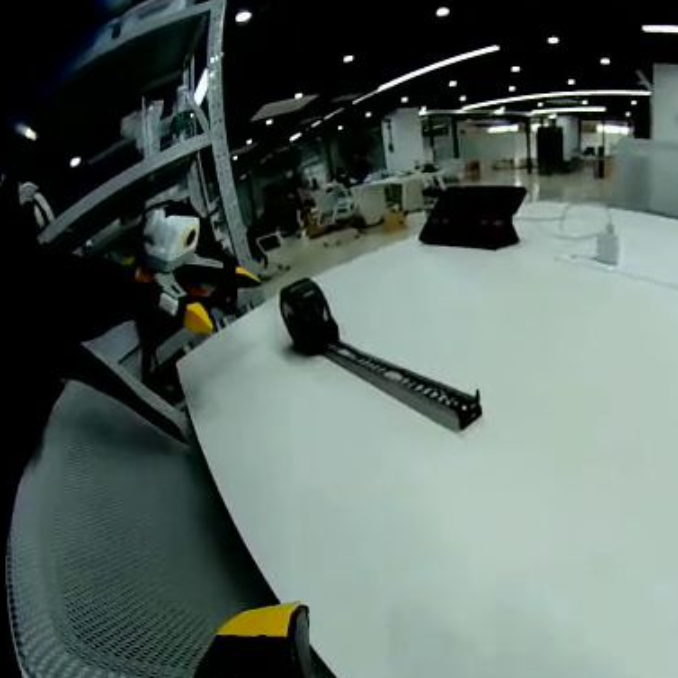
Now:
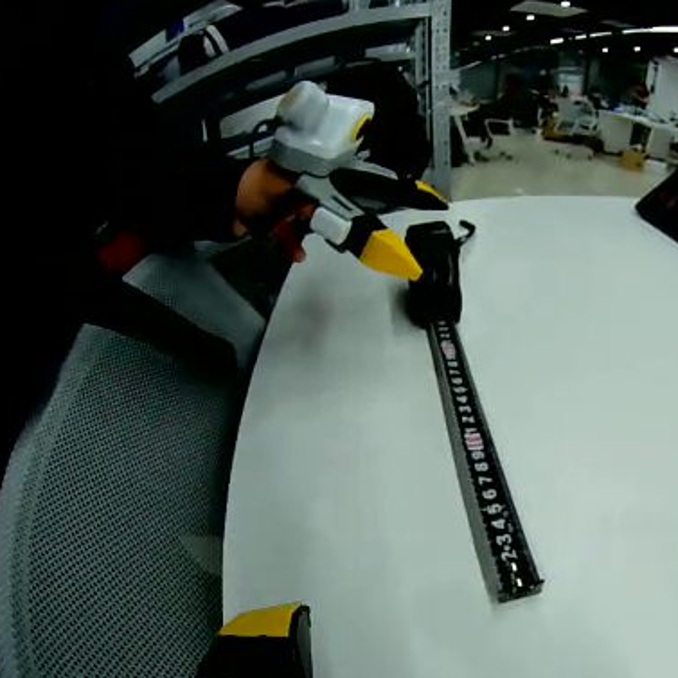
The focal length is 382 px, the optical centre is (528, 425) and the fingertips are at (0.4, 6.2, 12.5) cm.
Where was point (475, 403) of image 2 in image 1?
[396, 378]
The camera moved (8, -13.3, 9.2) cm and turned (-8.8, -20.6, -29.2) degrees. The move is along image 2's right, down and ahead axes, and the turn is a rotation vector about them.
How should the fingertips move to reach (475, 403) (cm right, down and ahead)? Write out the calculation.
Match in image 1: (396, 378)
Lens distortion: too large to triangulate
Depth by eye ≈ 26.6 cm
Right of the camera = (x − centre x) × depth ÷ focal length = (475 − 528) × 26.6 ÷ 382 = -3.7 cm
Down from the camera = (y − centre y) × depth ÷ focal length = (403 − 425) × 26.6 ÷ 382 = -1.5 cm
From the fingertips = (right, down, depth) − fingertips = (-3.7, -1.5, 26.6) − (0.4, 6.2, 12.5) = (-4.1, -7.7, 14.1) cm
Between the fingers? no
